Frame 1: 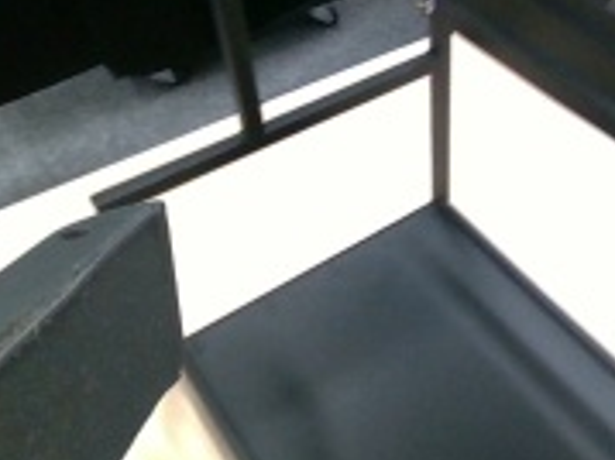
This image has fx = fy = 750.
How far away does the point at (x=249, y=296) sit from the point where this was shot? Seen from the camera, the point at (x=249, y=296) lies at a depth of 0.461 m.
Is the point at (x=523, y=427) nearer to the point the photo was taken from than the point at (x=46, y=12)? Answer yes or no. yes
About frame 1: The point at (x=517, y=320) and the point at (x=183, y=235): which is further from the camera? Between the point at (x=517, y=320) and the point at (x=183, y=235), the one lying at greater depth is the point at (x=183, y=235).
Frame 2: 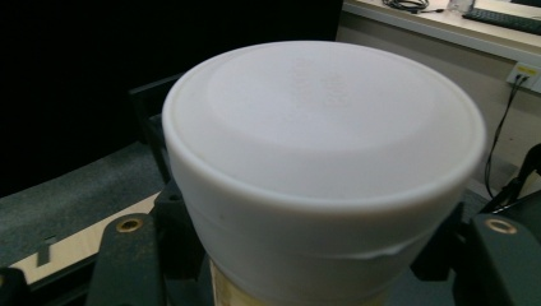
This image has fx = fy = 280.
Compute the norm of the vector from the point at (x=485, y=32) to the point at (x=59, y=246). Measured in 3D, the distance from the point at (x=485, y=32) to the point at (x=59, y=246) is 1.561 m.
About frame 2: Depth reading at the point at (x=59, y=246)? In camera coordinates, the point at (x=59, y=246) has a depth of 0.484 m.
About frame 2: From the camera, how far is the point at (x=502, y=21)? The z-distance from the camera to the point at (x=502, y=21) is 1.186 m.
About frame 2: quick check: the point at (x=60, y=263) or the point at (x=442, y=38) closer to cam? In the comparison between the point at (x=60, y=263) and the point at (x=442, y=38), the closer to the camera is the point at (x=60, y=263).
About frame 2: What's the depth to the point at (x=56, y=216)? In camera coordinates, the point at (x=56, y=216) has a depth of 1.281 m.
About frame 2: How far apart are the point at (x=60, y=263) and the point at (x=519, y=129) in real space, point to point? Measured in 3D, the distance from the point at (x=60, y=263) to the point at (x=519, y=129) is 1.627 m.
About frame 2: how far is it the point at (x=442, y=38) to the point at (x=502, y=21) The estimated distance from the point at (x=502, y=21) to the point at (x=442, y=38) is 0.237 m.
